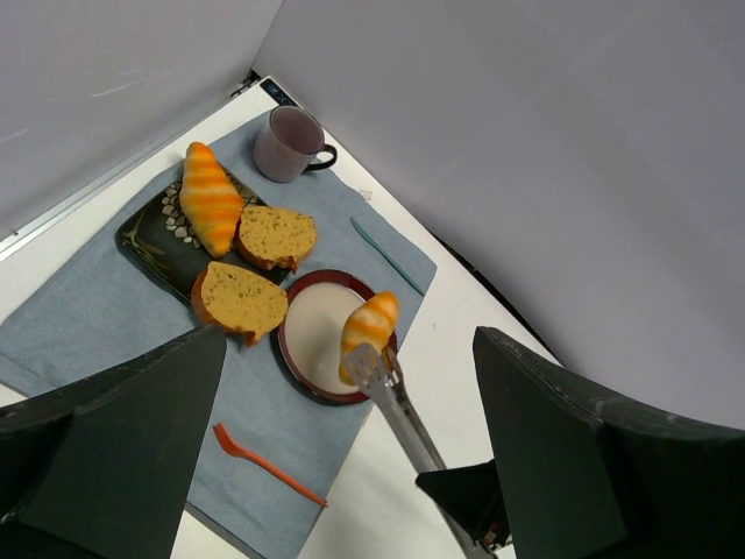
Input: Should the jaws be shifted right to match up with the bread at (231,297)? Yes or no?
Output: no
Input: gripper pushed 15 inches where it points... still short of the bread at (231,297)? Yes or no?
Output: no
